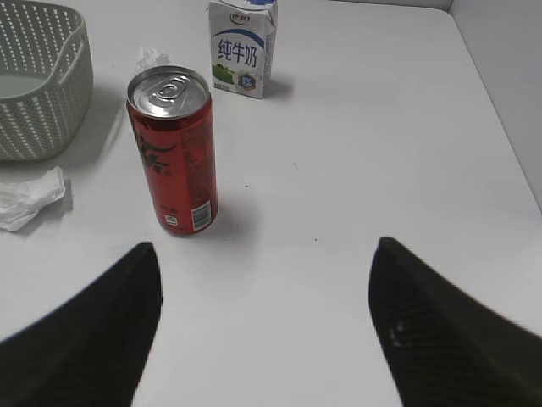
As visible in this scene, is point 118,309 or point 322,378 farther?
point 322,378

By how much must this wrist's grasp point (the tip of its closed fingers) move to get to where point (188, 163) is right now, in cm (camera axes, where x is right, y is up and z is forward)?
(-5.9, 4.3, 17.3)

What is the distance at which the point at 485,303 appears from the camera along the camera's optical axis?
0.342m

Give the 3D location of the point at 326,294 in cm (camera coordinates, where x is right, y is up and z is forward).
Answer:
(4.4, -8.7, 34.0)

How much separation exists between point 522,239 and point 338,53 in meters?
0.319

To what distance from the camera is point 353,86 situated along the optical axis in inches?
20.27

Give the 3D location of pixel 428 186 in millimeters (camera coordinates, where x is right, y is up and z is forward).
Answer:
(156, 2, 419)

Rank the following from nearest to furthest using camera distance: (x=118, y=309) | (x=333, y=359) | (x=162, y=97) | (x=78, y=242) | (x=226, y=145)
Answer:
1. (x=118, y=309)
2. (x=162, y=97)
3. (x=333, y=359)
4. (x=78, y=242)
5. (x=226, y=145)

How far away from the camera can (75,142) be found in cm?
43.6

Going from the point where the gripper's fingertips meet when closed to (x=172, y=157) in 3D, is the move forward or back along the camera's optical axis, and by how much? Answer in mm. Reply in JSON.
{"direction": "forward", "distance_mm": 164}

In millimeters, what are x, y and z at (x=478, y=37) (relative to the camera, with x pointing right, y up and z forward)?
(275, 201, 561)

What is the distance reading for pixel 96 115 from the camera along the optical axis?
18.18 inches

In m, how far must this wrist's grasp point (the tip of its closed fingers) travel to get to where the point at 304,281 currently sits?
0.233

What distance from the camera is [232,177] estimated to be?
41.5 centimetres

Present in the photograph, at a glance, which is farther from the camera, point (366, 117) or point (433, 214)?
point (366, 117)

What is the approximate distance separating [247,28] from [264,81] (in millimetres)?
68

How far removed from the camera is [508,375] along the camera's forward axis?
0.061 metres

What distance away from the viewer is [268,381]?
297 millimetres

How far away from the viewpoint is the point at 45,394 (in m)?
0.060

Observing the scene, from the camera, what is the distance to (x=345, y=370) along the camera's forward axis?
30.4 cm

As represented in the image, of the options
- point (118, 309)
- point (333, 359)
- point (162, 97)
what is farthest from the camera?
point (333, 359)

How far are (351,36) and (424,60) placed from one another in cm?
10.6

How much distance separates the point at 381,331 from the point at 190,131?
194mm

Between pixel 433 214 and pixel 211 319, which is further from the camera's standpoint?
pixel 433 214

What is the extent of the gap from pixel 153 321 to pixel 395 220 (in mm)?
314

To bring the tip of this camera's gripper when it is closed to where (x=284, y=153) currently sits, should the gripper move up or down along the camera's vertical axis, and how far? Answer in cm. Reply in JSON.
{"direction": "up", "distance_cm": 6.2}

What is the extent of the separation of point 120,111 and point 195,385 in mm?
306
